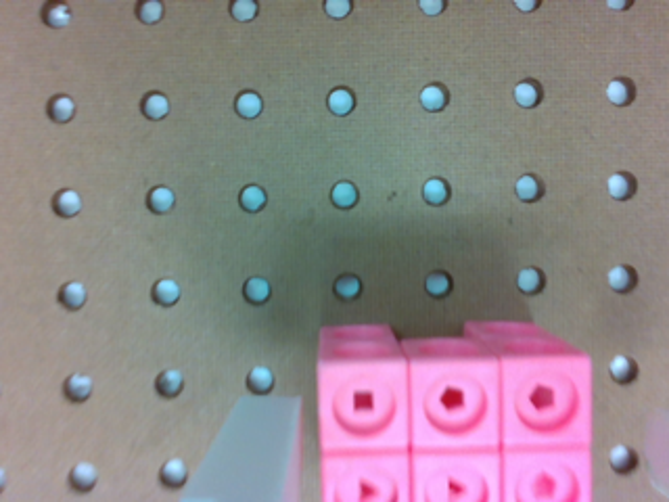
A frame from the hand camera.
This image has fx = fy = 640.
What depth would a depth sensor at the camera report for the pink block near [454, 413], in cm? Digits only.
14.0
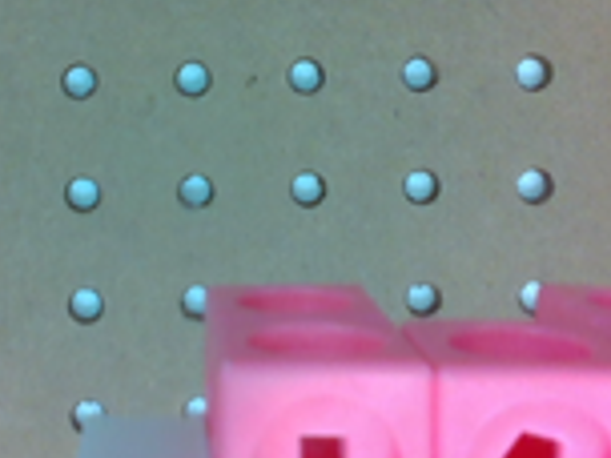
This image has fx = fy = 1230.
What depth would a depth sensor at the camera report for pixel [492, 214], in cm? Digits only.
28.2
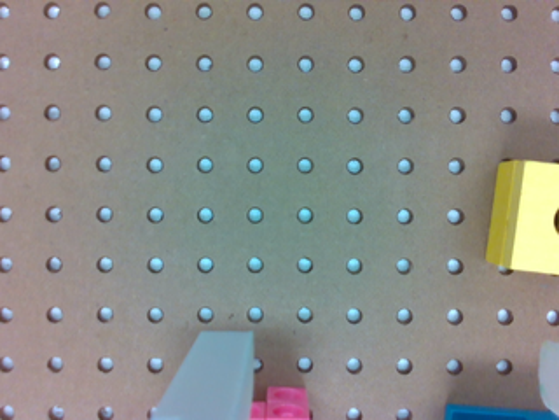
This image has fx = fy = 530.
What depth would a depth sensor at the camera report for the pink block near [282, 403], in cm? Digits only.
25.3
